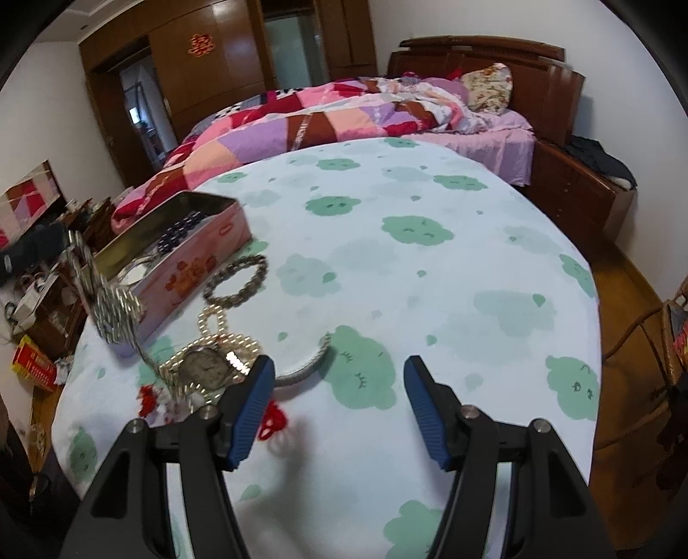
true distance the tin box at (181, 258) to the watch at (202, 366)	0.111 m
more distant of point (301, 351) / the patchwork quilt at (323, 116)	The patchwork quilt at (323, 116)
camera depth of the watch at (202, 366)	0.153 m
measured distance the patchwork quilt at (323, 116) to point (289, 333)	0.951 m
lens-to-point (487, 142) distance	0.869 m
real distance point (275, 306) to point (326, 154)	0.313 m
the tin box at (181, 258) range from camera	0.210 m
